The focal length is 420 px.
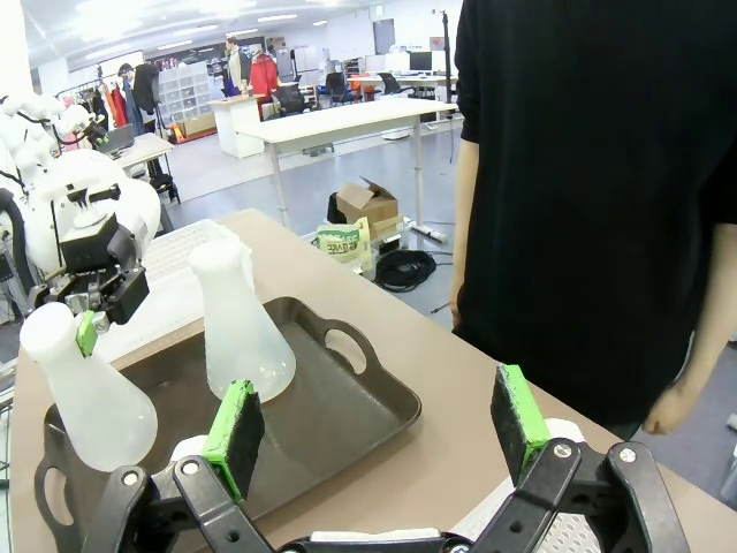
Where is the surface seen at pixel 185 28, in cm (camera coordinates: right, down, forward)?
(-278.3, -391.3, 503.1)

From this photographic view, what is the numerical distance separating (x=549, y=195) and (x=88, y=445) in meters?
0.52

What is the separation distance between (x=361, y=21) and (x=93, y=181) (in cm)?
693.4

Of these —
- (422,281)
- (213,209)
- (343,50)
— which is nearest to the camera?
(422,281)

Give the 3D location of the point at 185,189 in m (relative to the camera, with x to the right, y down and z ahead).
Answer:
(-2.060, -1.088, 4.289)

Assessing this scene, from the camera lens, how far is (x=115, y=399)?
317 mm

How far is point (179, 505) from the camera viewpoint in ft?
0.28

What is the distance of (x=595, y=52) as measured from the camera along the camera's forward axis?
30.9cm

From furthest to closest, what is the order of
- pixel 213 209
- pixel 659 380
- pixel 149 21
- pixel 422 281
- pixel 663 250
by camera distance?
pixel 149 21, pixel 213 209, pixel 422 281, pixel 659 380, pixel 663 250

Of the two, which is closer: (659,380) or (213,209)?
(659,380)

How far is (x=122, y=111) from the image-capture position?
303.3 centimetres

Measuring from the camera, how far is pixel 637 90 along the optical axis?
0.30m

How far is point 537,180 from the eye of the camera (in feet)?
1.37

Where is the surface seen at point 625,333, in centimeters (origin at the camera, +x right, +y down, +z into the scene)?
(29.0, 5.3, 40.9)

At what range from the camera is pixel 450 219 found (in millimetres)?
2891

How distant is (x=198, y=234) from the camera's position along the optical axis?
2.380ft

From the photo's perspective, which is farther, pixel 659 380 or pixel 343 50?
pixel 343 50

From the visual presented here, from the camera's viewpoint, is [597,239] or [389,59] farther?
[389,59]

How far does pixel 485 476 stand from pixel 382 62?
22.959ft

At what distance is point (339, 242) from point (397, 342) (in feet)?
5.22

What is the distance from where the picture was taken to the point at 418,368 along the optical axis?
471 millimetres

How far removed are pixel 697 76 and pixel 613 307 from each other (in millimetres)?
261

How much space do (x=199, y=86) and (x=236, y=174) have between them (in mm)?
2414
